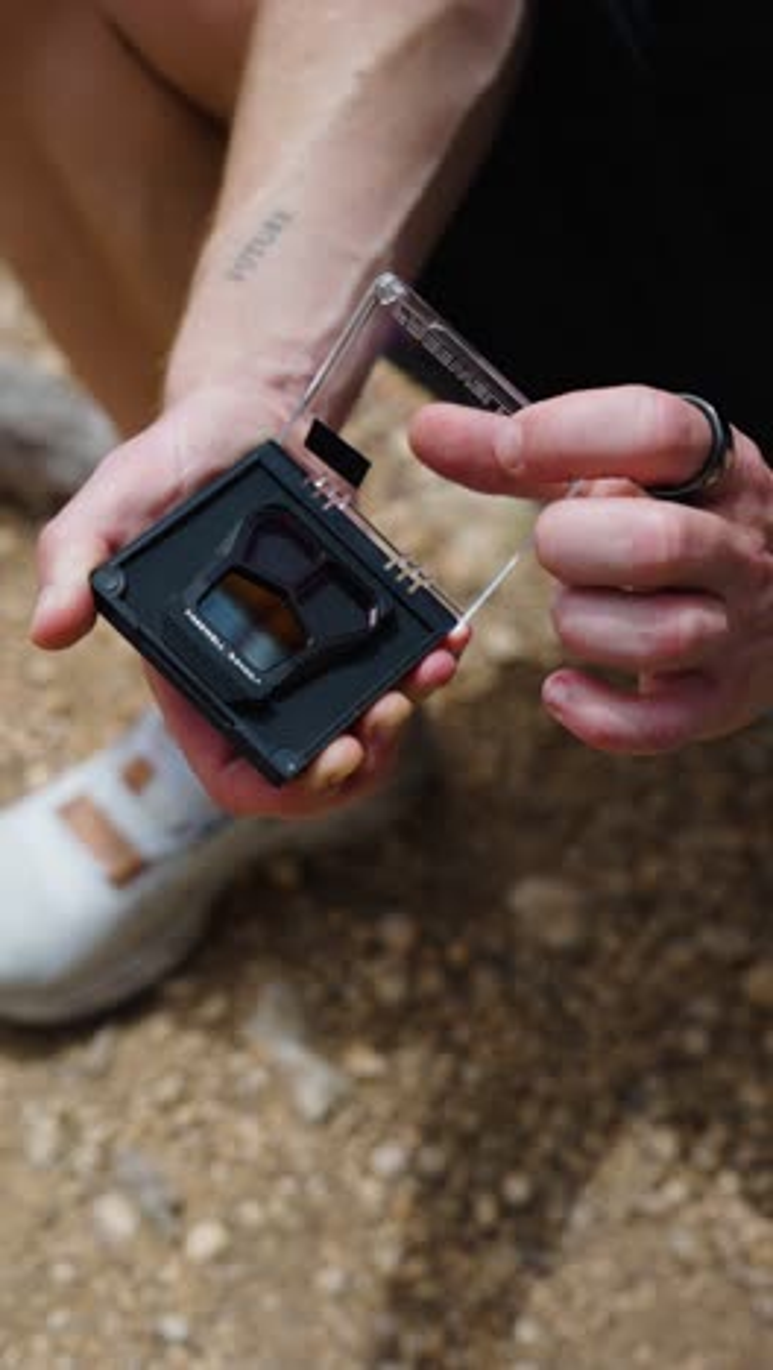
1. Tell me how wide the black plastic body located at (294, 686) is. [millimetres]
About 59 mm.
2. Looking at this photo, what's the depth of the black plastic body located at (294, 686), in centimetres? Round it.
About 64 cm.
